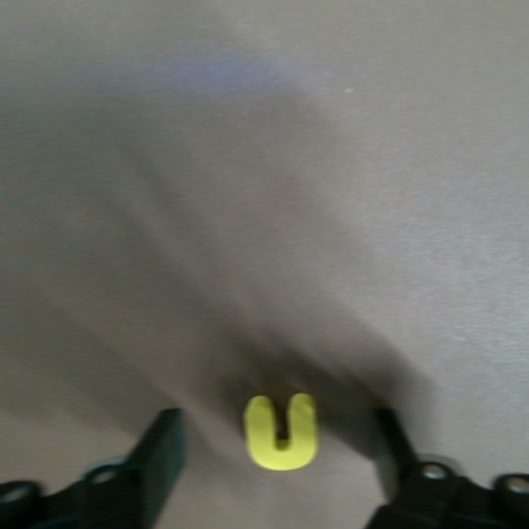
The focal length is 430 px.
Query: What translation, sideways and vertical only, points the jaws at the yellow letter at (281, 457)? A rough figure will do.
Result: right: 2 mm and down: 3 mm
